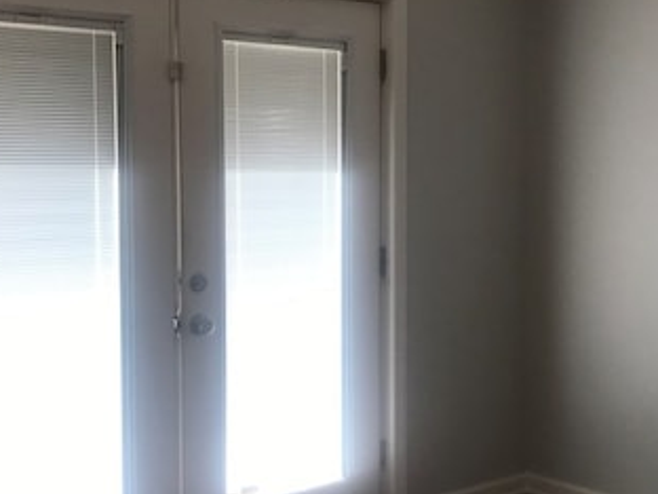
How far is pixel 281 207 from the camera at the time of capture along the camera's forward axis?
3857 mm

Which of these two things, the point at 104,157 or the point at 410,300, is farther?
the point at 410,300

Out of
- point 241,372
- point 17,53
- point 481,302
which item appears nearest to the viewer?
point 17,53

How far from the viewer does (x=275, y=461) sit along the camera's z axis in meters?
3.92

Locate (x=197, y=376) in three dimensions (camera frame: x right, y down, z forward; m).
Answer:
(-0.43, 0.43, 3.67)

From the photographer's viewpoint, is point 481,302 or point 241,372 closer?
point 241,372

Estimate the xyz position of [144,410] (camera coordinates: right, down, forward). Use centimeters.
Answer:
(-58, 52, 355)

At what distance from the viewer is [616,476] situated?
438 cm

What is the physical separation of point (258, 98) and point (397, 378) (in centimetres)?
121

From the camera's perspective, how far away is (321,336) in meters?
4.03

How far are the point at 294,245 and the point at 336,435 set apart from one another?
740mm

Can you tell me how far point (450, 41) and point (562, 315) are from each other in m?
1.22

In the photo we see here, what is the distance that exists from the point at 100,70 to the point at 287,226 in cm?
87

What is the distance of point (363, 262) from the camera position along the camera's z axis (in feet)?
13.5

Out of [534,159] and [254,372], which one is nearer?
[254,372]

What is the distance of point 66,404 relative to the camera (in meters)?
3.39

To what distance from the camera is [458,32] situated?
434cm

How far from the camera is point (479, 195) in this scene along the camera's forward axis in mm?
4478

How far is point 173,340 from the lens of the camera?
3.61 m

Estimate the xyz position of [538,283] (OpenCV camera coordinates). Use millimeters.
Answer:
(884, 155, 4641)

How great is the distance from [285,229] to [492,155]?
1086 millimetres

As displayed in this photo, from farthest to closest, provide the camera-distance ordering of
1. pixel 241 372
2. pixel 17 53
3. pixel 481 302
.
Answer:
1. pixel 481 302
2. pixel 241 372
3. pixel 17 53

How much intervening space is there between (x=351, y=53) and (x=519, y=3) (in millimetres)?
961
